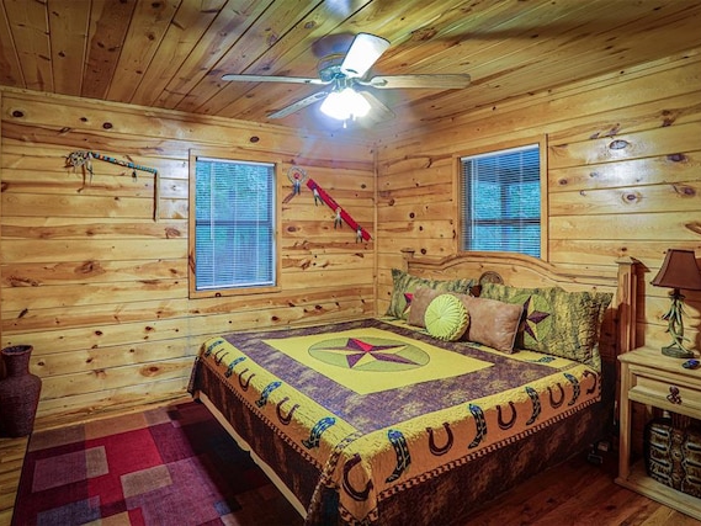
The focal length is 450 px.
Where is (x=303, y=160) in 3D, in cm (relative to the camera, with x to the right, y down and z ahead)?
(-44, -97, 422)

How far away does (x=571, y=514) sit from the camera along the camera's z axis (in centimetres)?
218

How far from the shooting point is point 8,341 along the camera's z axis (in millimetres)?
2996

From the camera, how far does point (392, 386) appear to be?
2.19 meters

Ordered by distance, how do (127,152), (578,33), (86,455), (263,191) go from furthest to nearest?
(263,191) > (127,152) > (86,455) > (578,33)

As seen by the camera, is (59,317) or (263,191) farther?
(263,191)

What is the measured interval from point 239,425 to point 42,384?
1682 mm

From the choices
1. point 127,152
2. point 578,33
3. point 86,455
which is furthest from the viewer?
point 127,152

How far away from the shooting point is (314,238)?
4.29 metres

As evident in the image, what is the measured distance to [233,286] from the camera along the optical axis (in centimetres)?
391

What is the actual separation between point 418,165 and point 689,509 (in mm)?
3058

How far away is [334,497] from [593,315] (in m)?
1.88

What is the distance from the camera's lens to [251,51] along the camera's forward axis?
238 centimetres

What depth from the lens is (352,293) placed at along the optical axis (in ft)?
14.9

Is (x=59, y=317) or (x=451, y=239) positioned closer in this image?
(x=59, y=317)

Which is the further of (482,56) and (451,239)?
(451,239)

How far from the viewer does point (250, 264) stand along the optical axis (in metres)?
4.03

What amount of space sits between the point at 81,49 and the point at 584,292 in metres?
3.19

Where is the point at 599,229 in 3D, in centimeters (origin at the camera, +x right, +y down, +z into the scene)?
(159, -21, 290)

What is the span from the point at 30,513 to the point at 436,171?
3601mm

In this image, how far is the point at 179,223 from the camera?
3571mm

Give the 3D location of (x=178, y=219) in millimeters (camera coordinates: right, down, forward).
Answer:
(-1388, -347, 3565)

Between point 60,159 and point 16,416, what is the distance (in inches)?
69.1
